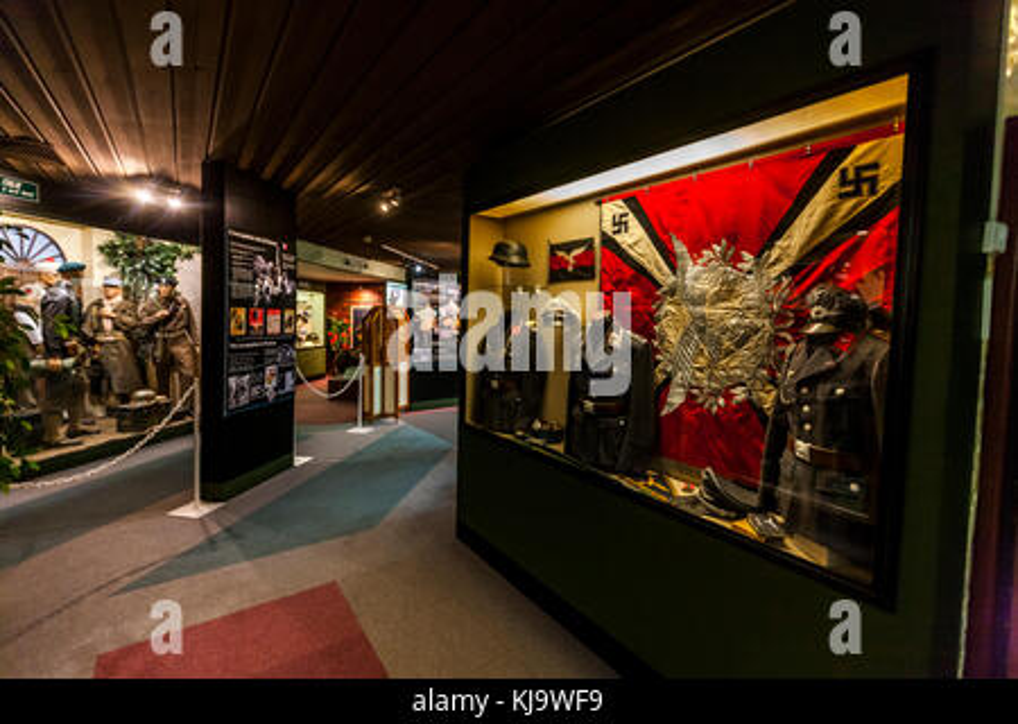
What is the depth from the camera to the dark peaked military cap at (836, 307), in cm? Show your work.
Edge pixels: (806, 310), (868, 310)
Real size across the line of sight ≈ 22.1 cm
Size in the image = 868 − 806 = 62 px
Focal length ≈ 430 px
Distance from the camera = focal length × real size / size in the image = 430 × 22.1 / 62 = 153.3 cm
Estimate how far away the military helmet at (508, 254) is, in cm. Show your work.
Edge pixels: (488, 258), (529, 258)
Real size across the line of sight ≈ 28.7 cm
Size in the image = 529 − 488 = 41 px
Distance from the camera = focal length × real size / size in the image = 430 × 28.7 / 41 = 301.0 cm
